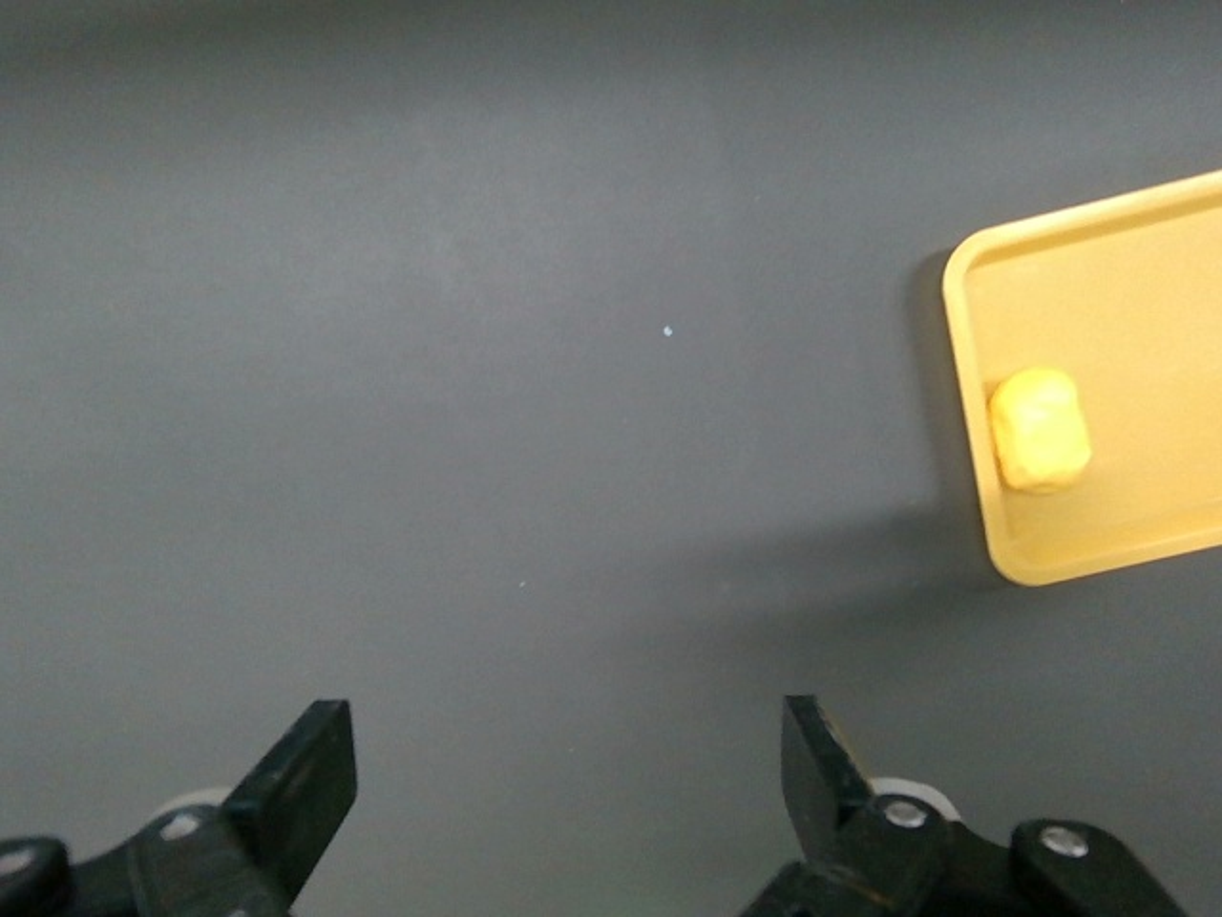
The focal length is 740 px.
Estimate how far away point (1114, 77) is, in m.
0.525
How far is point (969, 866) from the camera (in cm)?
10.0
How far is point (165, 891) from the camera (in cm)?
8.9
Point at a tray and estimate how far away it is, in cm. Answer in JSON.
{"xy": [1100, 291], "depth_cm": 54.3}
